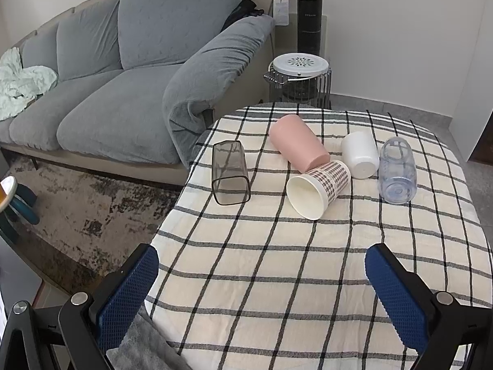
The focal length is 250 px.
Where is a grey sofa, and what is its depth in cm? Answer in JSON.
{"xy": [122, 72], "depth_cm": 117.2}
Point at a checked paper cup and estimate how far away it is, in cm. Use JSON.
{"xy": [318, 189], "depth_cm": 34.6}
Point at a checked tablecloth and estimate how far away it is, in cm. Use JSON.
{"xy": [306, 285], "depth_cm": 31.3}
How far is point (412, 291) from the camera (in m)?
0.07
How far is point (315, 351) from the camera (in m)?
0.25
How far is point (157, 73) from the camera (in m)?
1.05
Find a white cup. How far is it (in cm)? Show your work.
Position in the image: (361, 155)
Endpoints: (356, 131), (363, 179)
Size in pixels = √((363 − 356)² + (179 − 131)²) = 49 px
Actual size ≈ 8.7 cm
Distance = focal length × actual size / size in pixels = 250 × 8.7 / 49 = 44.4 cm
